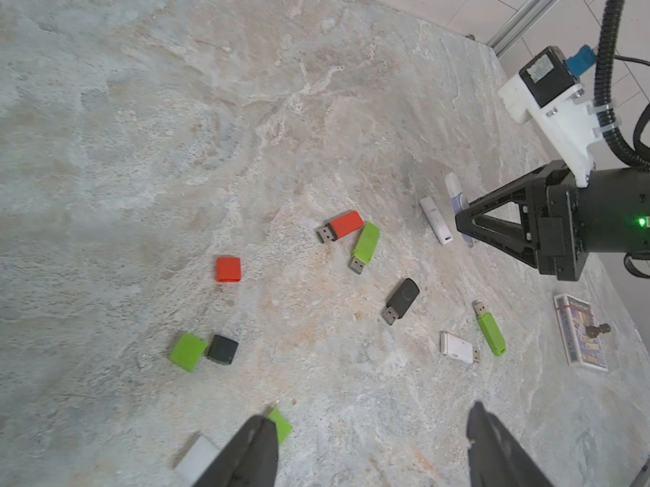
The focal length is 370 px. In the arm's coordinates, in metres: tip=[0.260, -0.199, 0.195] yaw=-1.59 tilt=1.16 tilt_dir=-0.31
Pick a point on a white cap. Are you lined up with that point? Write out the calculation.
White cap: pixel (197, 457)
Going straight down, the gripper lands at: (204, 463)
Offset right in the picture ~ -0.006 m
Offset up in the picture ~ 0.003 m
Picture right, in the arm's axes = (cos(yaw), sin(yaw)) = (cos(-1.59), sin(-1.59)) = (-0.019, -1.000)
Picture up, in the arm's axes = (-sin(yaw), cos(yaw)) = (1.000, -0.019)
Move = offset right * picture right + offset up * picture up = -0.006 * (-0.019, -1.000) + 0.003 * (1.000, -0.019) = (0.003, 0.006) m
Goal = tip + move = (0.260, -0.199) + (0.003, 0.006) = (0.263, -0.193) m
Distance to move = sqrt(0.003**2 + 0.006**2) = 0.007 m
Lined up (within 0.02 m)? 0.007 < 0.02, so yes
